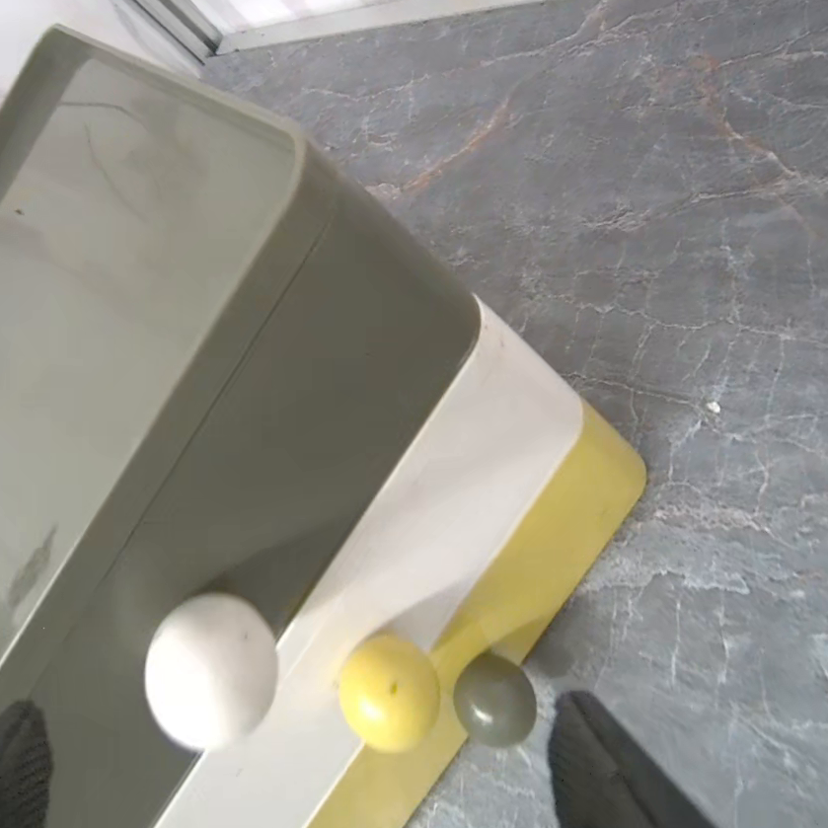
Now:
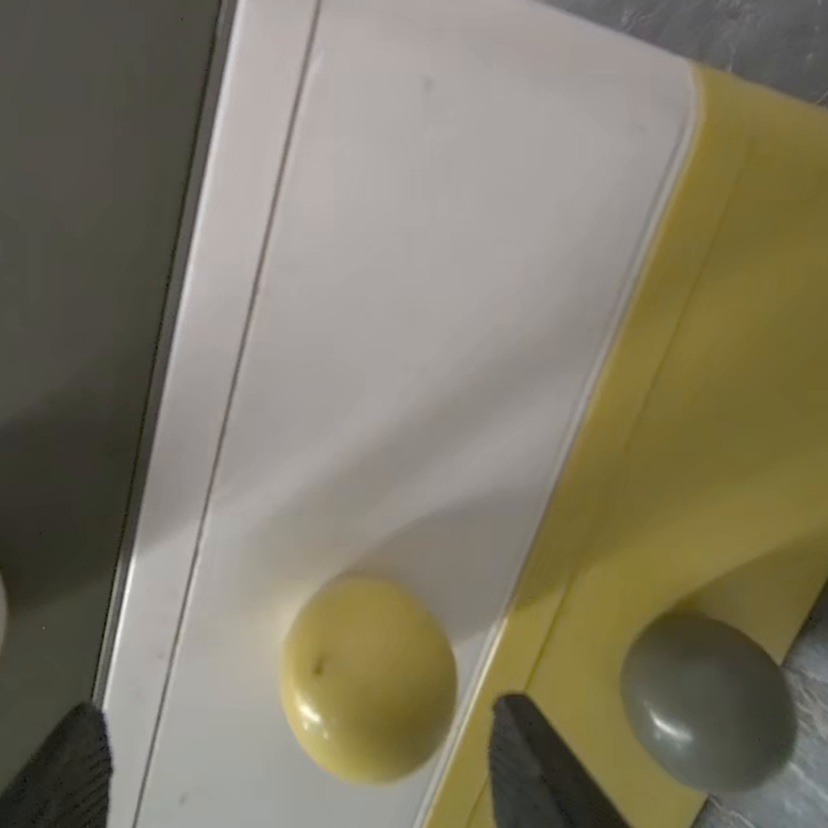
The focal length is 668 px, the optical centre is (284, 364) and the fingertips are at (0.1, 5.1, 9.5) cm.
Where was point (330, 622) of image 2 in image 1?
[393, 663]
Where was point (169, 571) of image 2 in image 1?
[307, 628]
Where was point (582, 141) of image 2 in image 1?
[544, 438]
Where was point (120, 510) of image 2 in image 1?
[294, 599]
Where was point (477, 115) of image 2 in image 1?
[512, 414]
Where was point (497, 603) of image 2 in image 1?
[425, 649]
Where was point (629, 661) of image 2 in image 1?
[461, 678]
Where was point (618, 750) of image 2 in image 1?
[446, 726]
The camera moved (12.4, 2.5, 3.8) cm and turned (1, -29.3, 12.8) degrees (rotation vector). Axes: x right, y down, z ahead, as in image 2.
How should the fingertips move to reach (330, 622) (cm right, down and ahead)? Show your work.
Match in image 1: (393, 663)
Lens distortion: small
With the camera's turn undone = (393, 663) rotated by (-1, 29.3, -12.8) degrees = (914, 682)
Disparity in x = 914 − 330 = 584 px
Pixels from centre = 914 − 284 = 630 px
Depth = (focal length × move right − pixels from centre × move ahead) ÷ disparity = (668 × 12.4 − 630 × 3.8) ÷ 584 = (8283.2 − 2394) ÷ 584 = 5889.2 ÷ 584 = 10.1 cm
Right of the camera ≈ 0.7 cm
Down from the camera ≈ 3.6 cm
From the fingertips = (right, down, depth) − fingertips = (0.7, 3.6, 10.1) − (0.1, 5.1, 9.5) = (0.6, -1.5, 0.6) cm
Between the fingers? maybe
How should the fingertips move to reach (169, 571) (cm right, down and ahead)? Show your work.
Match in image 1: (307, 628)
Lens distortion: small
With the camera's turn undone = (307, 628) rotated by (-1, 29.3, -12.8) degrees = (767, 638)
Disparity in x = 767 − 169 = 598 px
Pixels from centre = 767 − 284 = 483 px
Depth = (focal length × move right − pixels from centre × move ahead) ÷ disparity = (668 × 12.4 − 483 × 3.8) ÷ 598 = (8283.2 − 1835.4) ÷ 598 = 6447.8 ÷ 598 = 10.8 cm
Right of the camera ≈ -1.9 cm
Down from the camera ≈ 3.1 cm
From the fingertips = (right, down, depth) − fingertips = (-1.9, 3.1, 10.8) − (0.1, 5.1, 9.5) = (-2.0, -2.0, 1.3) cm
Between the fingers? no
